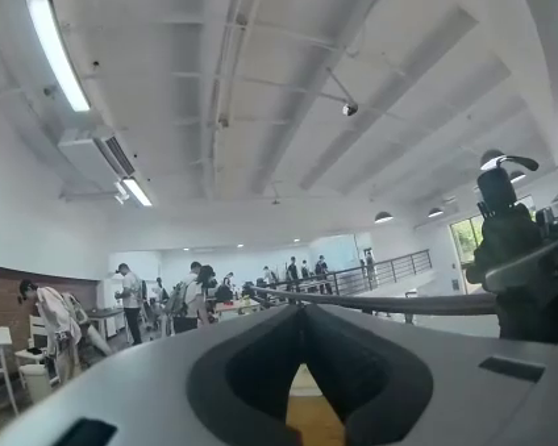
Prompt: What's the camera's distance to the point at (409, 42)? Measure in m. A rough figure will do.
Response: around 1.51 m

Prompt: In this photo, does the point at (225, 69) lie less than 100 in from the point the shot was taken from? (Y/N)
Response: Y

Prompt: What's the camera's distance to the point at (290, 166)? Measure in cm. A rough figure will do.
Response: around 409 cm

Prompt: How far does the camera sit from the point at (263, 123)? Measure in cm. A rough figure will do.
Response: around 269 cm

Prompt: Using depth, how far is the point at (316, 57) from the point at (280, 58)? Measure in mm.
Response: around 401 mm

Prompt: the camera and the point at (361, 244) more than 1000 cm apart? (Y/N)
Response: N

